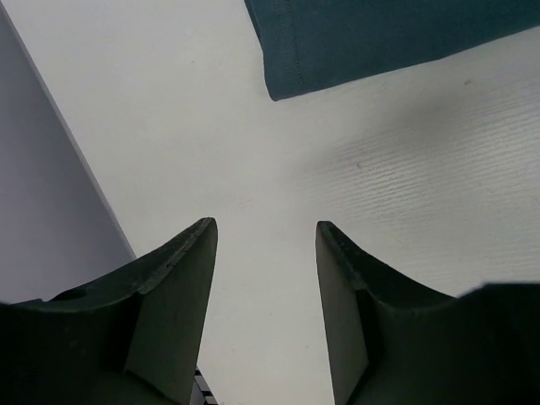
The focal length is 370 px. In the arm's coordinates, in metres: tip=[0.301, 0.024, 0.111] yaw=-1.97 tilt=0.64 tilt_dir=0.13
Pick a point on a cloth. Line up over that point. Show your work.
Cloth: pixel (341, 17)
Spot straight below the gripper: (324, 162)
Offset right in the image ≈ 0.008 m
Offset up in the image ≈ 0.084 m
Image right, in the arm's axes = (cos(yaw), sin(yaw)) = (cos(-1.97), sin(-1.97)) = (-0.389, -0.921)
Image up, in the arm's axes = (-sin(yaw), cos(yaw)) = (0.921, -0.389)
Move = offset right * image right + offset up * image up = 0.008 * (-0.389, -0.921) + 0.084 * (0.921, -0.389) = (0.074, -0.040) m
New position = tip + move = (0.301, 0.024) + (0.074, -0.040) = (0.375, -0.016) m
Length of the move = sqrt(0.074^2 + (-0.040)^2) = 0.084 m
Lined up before moving (within 0.02 m)? 0.084 >= 0.02, so no
